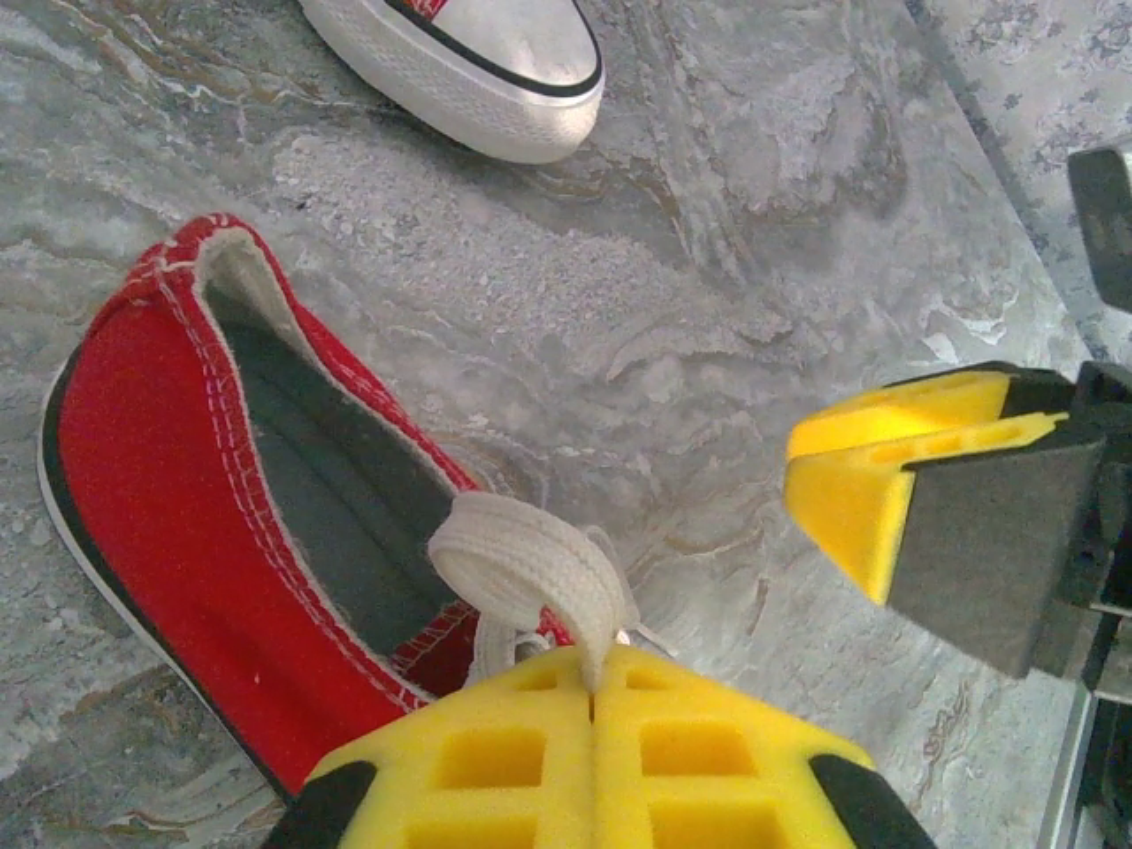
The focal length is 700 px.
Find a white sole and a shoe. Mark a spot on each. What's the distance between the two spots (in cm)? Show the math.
White sole: at (508, 122), depth ≈ 21.2 cm
Shoe: at (504, 75), depth ≈ 20.4 cm
Gap in the image plane ≈ 1.1 cm
Depth gap = 21.2 - 20.4 = 0.8 cm
Total distance = √(gap in the image plane² + depth gap²) = √(1.1² + 0.8²) = 1.4 cm
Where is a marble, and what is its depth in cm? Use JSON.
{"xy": [780, 230], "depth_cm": 34.1}
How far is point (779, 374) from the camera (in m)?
0.308
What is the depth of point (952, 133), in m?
0.515
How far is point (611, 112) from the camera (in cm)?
29.0
